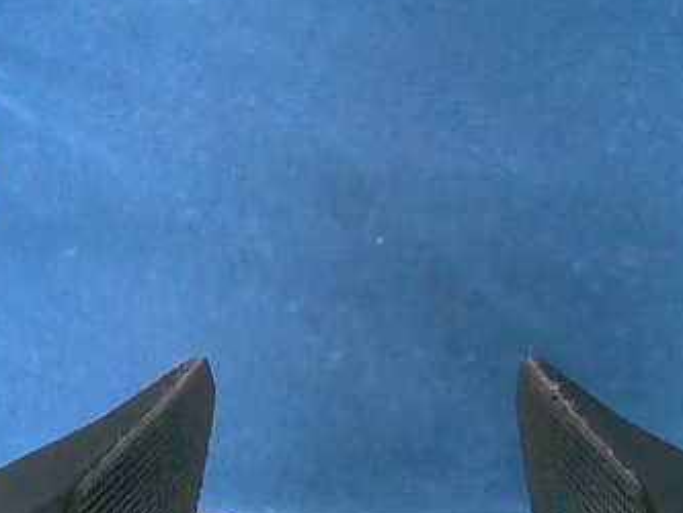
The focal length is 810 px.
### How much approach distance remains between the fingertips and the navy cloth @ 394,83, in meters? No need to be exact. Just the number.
0.07

